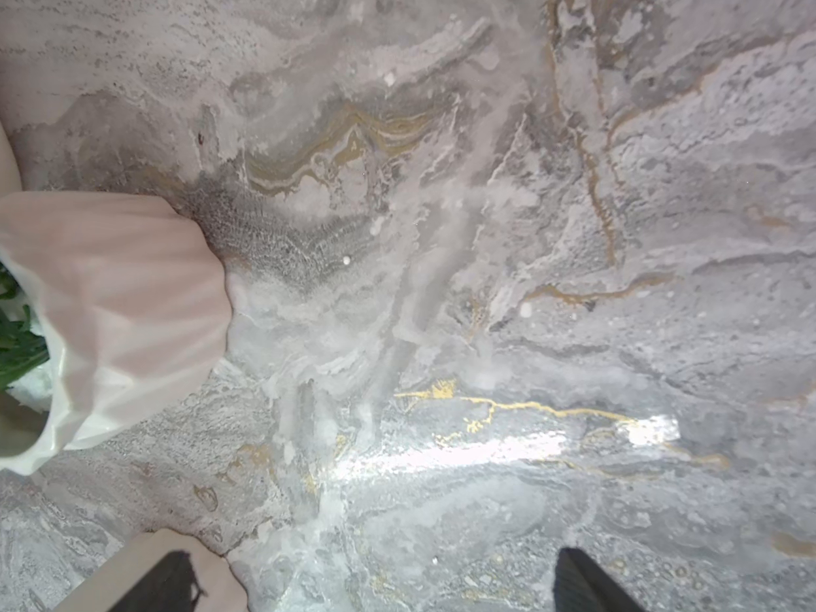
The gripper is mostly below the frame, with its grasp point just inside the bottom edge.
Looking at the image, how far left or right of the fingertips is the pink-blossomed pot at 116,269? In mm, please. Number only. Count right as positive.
-85

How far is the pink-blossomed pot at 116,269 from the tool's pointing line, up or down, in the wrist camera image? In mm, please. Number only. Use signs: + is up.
38

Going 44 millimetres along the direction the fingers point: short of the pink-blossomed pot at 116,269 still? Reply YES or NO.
YES.

